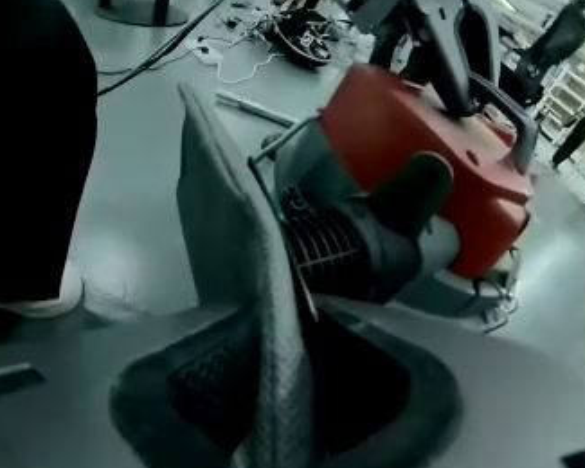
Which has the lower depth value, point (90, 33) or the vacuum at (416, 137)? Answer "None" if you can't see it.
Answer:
the vacuum at (416, 137)
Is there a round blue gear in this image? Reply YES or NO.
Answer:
NO
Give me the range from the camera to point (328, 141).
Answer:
21.5 cm
